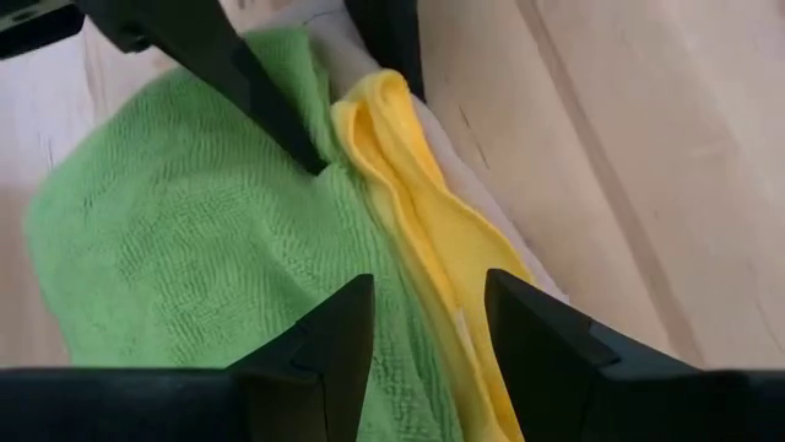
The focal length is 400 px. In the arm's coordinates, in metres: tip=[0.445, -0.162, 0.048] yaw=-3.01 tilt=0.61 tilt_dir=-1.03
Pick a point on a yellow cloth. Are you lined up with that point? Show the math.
Yellow cloth: at (450, 244)
Where the gripper would land if lowered vertically: (448, 296)
Offset right in the image ≈ 0.001 m
Offset up in the image ≈ 0.017 m
Image right, in the arm's axes = (cos(yaw), sin(yaw)) = (cos(-3.01), sin(-3.01)) = (-0.991, -0.131)
Image up, in the arm's axes = (-sin(yaw), cos(yaw)) = (0.131, -0.991)
Move = offset right · image right + offset up · image up = 0.001 · (-0.991, -0.131) + 0.017 · (0.131, -0.991) = (0.001, -0.017) m
Goal = tip + move = (0.445, -0.162) + (0.001, -0.017) = (0.446, -0.179) m
Distance to move = √(0.001² + (-0.017)²) = 0.017 m
Lined up (within 0.02 m)? 0.017 < 0.02, so yes
